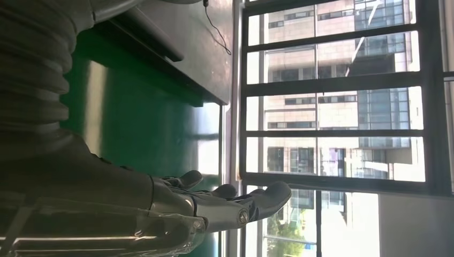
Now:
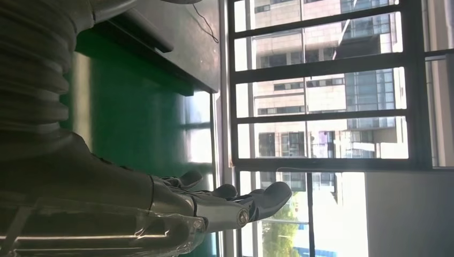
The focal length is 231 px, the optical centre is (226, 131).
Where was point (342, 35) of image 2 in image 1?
[355, 52]
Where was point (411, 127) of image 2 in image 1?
[428, 149]
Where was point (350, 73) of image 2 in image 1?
[363, 91]
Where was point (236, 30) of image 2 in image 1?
[249, 44]
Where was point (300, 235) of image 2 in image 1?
[307, 254]
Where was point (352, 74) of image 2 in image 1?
[365, 91]
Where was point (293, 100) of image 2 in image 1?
[304, 116]
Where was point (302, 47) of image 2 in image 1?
[315, 63]
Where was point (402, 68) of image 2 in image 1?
[418, 87]
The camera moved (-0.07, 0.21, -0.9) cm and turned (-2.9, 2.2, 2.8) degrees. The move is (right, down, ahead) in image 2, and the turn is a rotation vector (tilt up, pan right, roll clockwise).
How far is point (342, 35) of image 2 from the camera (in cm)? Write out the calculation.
In image 1: (355, 52)
Lens distortion: small
Without the rotation = (355, 52) rotated by (2.9, -2.2, -2.8) degrees = (342, 34)
Disparity in y = 34 - 35 = -1 px, too small to triangulate
Depth ≈ 225.0 cm
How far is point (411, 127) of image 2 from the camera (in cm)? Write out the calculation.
In image 1: (428, 149)
Lens distortion: small
Without the rotation = (428, 149) rotated by (2.9, -2.2, -2.8) degrees = (413, 128)
Disparity in x = 413 - 411 = 2 px, too small to triangulate
Depth ≈ 185.9 cm
